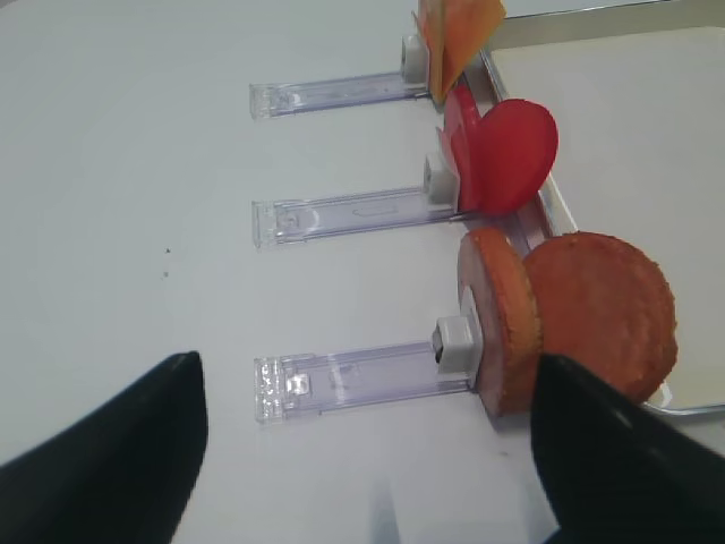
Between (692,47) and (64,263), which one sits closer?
(64,263)

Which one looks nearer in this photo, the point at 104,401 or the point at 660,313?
the point at 660,313

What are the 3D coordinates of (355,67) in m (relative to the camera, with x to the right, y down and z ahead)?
(-0.008, -0.165, 0.512)

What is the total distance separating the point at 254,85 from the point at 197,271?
7.84 inches

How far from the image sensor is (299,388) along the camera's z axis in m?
0.339

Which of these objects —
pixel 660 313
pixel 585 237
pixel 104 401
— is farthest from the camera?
pixel 104 401

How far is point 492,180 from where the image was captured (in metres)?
0.370

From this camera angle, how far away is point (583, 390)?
3.96 inches

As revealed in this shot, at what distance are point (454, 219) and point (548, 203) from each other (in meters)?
0.067

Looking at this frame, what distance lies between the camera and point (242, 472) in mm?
313

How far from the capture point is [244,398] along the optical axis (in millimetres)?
338

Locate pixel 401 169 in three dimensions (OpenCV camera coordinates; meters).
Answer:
(0.030, -0.061, 0.437)

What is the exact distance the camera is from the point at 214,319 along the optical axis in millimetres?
370

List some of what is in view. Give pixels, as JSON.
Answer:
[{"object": "clear holder", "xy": [350, 380]}]

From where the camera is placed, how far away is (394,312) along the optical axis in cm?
36.6

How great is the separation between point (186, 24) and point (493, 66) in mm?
312

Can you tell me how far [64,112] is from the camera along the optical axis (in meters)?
0.500

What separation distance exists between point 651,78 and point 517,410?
1.138ft
